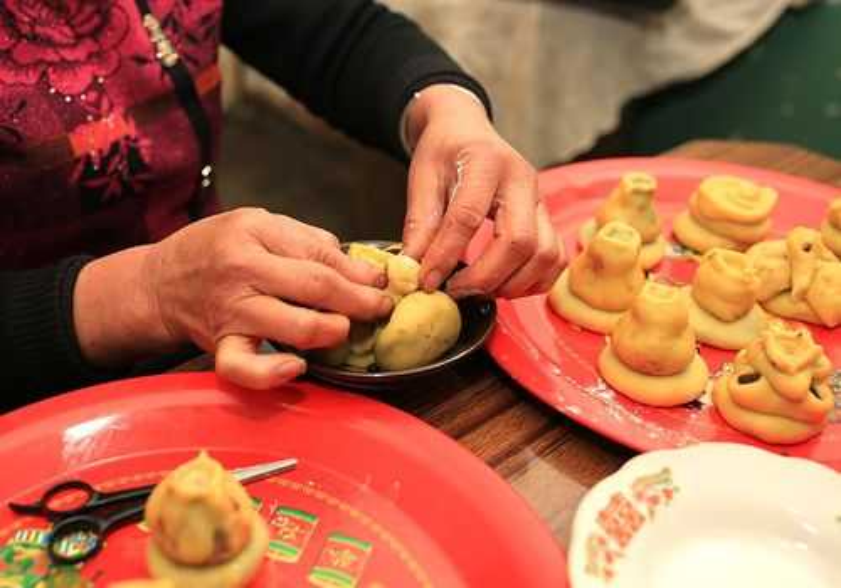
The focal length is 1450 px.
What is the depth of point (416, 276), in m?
0.831
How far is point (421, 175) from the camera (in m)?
0.911
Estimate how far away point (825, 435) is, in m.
0.810
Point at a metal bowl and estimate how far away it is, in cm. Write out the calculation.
Location: (461, 350)
Endpoints: (317, 378), (495, 315)
Size in the image = √((495 - 317)² + (378 - 315)²) = 189 px
True size ≈ 11.0 cm
Depth = focal length × true size / size in the image = 1450 × 11.0 / 189 = 84.4 cm
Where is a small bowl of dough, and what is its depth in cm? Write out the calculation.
Location: (404, 331)
Endpoints: (310, 373), (493, 301)
Size in the image = √((493 - 310)² + (373 - 301)²) = 197 px
True size ≈ 11.0 cm
Depth = focal length × true size / size in the image = 1450 × 11.0 / 197 = 81.0 cm
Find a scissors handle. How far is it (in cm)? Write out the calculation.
Location: (81, 504)
Endpoints: (10, 508), (150, 491)
Size in the image = √((150 - 10)² + (508 - 491)²) = 141 px
True size ≈ 7.1 cm
Depth = focal length × true size / size in the image = 1450 × 7.1 / 141 = 73.0 cm
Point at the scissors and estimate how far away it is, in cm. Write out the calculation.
Location: (106, 511)
Endpoints: (15, 511), (295, 461)
Size in the image = √((295 - 15)² + (511 - 461)²) = 284 px
True size ≈ 14.1 cm
Depth = focal length × true size / size in the image = 1450 × 14.1 / 284 = 72.0 cm
